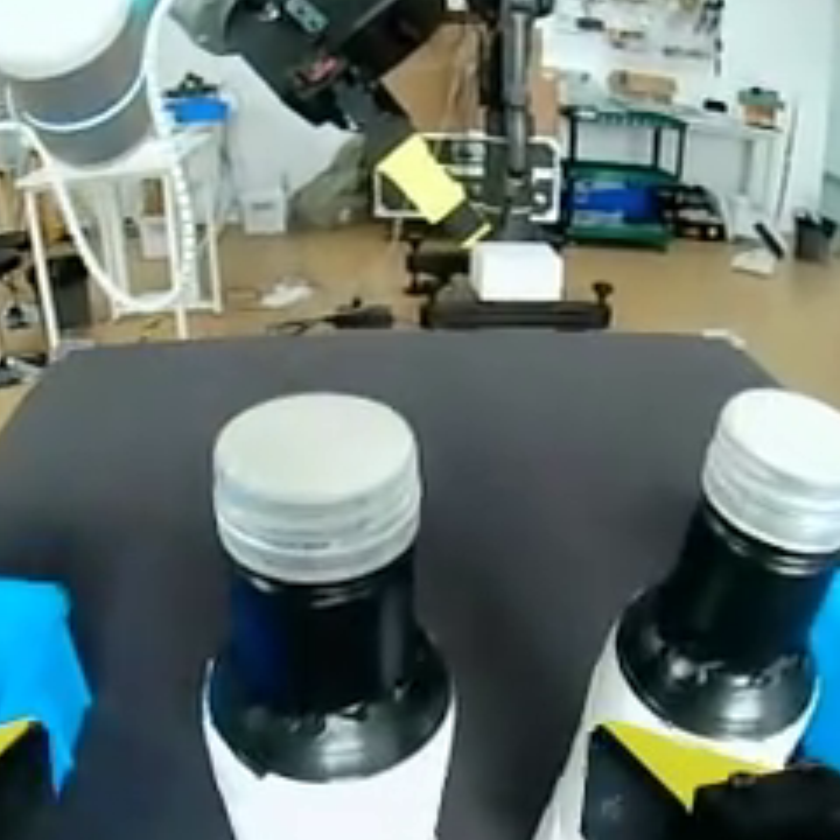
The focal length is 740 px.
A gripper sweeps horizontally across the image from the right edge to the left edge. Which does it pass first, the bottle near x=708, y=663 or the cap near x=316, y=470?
the bottle
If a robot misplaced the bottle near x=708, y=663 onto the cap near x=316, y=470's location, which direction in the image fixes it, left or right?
right
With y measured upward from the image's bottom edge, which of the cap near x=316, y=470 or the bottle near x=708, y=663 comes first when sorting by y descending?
the cap
